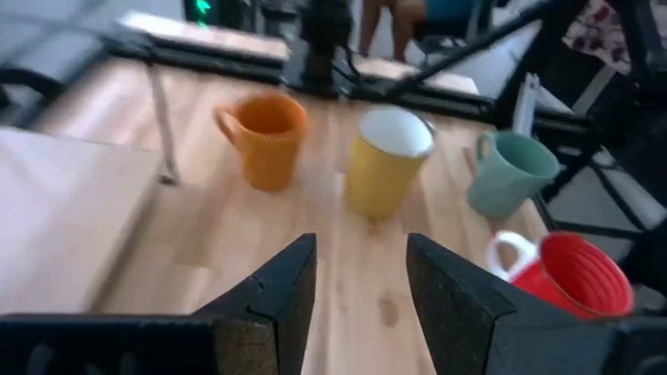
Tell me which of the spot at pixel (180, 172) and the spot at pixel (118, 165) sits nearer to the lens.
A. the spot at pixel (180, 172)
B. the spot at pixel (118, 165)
B.

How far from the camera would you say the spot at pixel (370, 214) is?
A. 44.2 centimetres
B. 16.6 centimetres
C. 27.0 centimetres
A.

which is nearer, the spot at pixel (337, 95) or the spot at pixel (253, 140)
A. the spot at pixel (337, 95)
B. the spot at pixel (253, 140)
B.

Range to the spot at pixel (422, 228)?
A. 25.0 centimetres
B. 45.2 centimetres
B.

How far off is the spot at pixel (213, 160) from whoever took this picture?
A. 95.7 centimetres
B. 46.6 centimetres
B.

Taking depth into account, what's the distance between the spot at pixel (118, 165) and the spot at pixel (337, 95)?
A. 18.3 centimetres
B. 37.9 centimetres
B.

